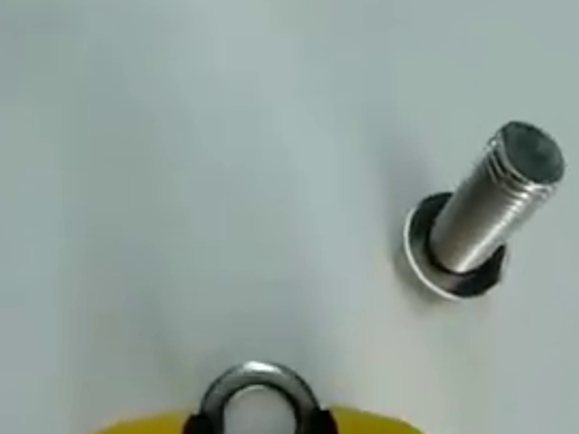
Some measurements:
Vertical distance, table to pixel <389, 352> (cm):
0.0
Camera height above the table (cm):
14.1
